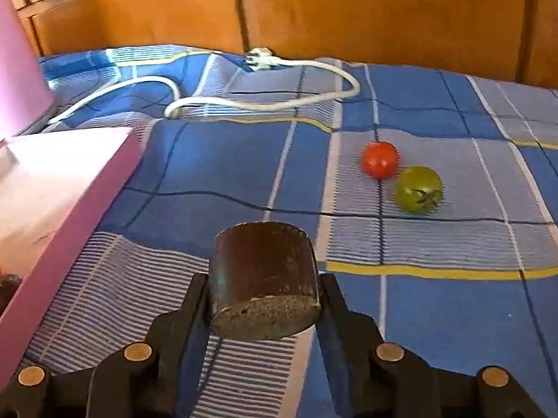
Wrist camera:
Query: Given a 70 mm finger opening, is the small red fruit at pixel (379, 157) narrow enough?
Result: Yes.
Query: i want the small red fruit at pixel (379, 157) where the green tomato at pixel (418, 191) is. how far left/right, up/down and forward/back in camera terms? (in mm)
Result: right 13, down 25 and back 41
